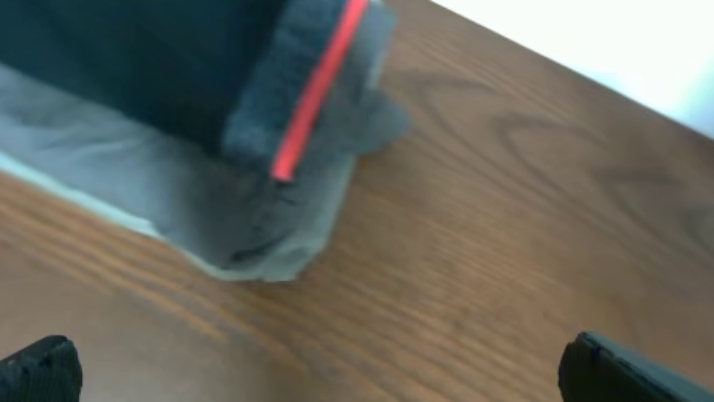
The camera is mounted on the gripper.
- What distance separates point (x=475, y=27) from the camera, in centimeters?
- 48.9 centimeters
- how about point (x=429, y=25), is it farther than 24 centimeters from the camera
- yes
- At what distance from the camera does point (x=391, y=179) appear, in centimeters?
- 41.0 centimeters
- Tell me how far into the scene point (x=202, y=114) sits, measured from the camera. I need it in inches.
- 11.2 inches
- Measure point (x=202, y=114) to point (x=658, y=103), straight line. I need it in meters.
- 0.456 meters
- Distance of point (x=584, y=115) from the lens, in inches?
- 19.5 inches
